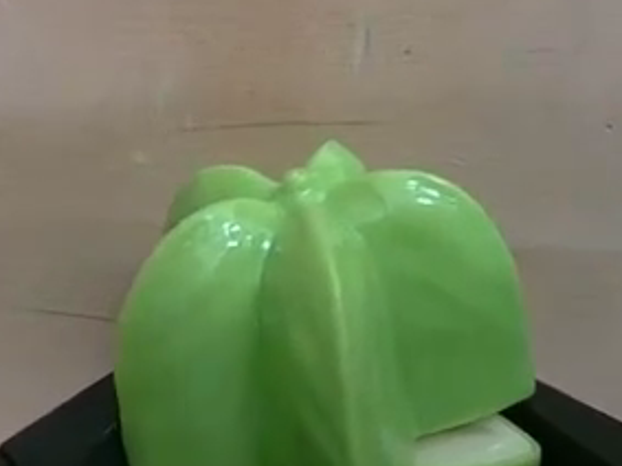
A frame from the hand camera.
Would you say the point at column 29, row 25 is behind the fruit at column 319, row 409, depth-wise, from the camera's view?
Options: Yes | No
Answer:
Yes
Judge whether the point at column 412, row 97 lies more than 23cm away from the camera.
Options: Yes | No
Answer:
No
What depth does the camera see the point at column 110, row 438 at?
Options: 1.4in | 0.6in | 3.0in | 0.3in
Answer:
3.0in
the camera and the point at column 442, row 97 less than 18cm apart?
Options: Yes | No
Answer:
Yes
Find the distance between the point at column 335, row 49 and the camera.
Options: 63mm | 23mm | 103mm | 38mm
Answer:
103mm
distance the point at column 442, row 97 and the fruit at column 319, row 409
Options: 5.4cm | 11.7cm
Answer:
5.4cm
